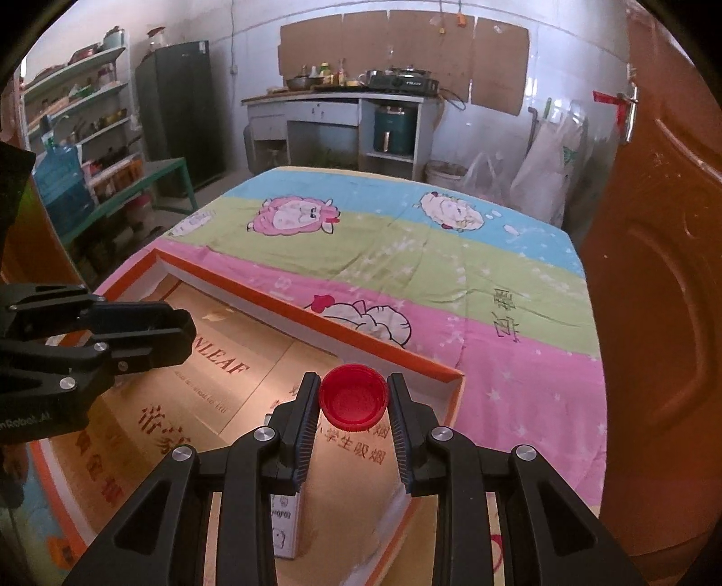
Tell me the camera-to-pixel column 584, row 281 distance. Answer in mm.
250
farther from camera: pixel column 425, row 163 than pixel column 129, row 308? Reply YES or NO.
YES
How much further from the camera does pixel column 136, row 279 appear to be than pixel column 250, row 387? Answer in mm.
53
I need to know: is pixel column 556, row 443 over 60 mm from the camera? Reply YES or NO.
YES
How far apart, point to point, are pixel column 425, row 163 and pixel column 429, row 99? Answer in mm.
444
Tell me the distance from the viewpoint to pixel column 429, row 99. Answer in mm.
1089
